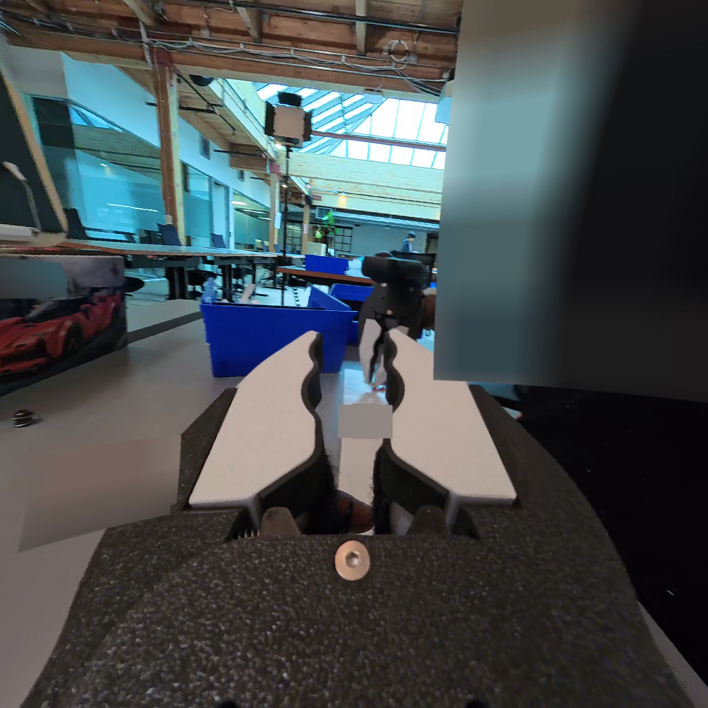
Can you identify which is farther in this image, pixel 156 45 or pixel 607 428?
pixel 156 45

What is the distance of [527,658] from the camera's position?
1.56 inches

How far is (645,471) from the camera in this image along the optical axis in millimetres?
235

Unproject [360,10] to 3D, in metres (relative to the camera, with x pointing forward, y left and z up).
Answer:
(2.970, -0.068, 3.431)

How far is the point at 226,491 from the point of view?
0.07 meters

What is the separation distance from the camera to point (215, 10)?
341.3 centimetres

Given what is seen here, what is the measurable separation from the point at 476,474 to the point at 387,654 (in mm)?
38

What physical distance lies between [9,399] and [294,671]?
430mm

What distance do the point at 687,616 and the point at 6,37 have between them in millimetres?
6923

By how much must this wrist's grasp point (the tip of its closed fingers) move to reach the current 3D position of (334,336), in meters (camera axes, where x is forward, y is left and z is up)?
(0.302, 0.029, 0.017)

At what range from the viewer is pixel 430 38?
3459mm

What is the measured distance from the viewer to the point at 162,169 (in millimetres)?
4092

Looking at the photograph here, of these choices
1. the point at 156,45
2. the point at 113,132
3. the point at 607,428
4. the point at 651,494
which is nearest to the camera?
the point at 651,494

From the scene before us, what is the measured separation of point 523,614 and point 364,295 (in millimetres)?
867

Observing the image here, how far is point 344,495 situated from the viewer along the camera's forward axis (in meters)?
0.22

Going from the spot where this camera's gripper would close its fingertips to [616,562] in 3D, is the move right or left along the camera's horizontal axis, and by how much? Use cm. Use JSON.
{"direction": "right", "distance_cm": 4.7}

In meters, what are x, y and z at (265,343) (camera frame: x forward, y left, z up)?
(0.412, 0.123, 0.014)

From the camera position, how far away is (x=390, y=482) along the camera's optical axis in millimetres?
76

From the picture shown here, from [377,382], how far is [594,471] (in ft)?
0.80

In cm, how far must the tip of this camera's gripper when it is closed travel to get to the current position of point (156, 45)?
551.1

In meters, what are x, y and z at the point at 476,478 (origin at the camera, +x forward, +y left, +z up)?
(0.066, -0.027, -0.028)

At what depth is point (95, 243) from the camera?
88.72 inches

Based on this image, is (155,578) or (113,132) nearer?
(155,578)

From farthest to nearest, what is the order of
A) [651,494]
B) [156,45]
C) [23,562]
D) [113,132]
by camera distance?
[113,132], [156,45], [651,494], [23,562]

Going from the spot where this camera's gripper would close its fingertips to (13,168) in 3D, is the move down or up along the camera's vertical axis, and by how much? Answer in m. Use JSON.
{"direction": "up", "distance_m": 0.238}

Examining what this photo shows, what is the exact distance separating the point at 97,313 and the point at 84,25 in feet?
18.94

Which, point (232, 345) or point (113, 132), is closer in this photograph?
point (232, 345)
